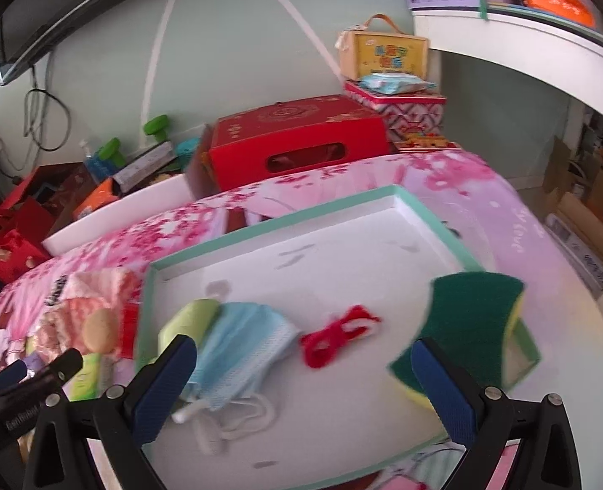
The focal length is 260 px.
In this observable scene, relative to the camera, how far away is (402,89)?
442mm

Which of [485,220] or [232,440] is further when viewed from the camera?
[485,220]

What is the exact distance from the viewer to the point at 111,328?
0.199 m

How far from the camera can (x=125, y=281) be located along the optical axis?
239mm

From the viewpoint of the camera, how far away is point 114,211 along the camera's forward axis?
0.367m

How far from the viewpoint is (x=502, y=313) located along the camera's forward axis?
118 mm

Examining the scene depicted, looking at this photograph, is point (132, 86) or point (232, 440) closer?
point (232, 440)

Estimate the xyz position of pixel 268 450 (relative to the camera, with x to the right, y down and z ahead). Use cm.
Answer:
(-2.2, 13.5, 13.1)

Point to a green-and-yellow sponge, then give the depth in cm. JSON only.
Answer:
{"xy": [465, 326], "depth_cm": 12.8}

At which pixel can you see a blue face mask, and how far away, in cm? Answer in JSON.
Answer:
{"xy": [246, 351], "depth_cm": 15.8}

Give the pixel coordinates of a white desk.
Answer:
[528, 35]

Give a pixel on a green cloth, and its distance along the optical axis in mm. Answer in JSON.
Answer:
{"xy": [191, 322], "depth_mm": 162}

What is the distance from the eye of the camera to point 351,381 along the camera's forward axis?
0.522 feet

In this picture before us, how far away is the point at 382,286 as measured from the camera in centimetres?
21.1

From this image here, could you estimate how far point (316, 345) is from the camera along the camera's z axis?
0.538 ft

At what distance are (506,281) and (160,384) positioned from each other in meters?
0.199

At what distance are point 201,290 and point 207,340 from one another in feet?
0.307

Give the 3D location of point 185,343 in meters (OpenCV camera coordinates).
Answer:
(-0.047, 0.039, 0.091)

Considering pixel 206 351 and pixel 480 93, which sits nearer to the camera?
pixel 206 351

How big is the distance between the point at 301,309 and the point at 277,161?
305 mm

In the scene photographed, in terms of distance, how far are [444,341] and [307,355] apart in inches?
3.52
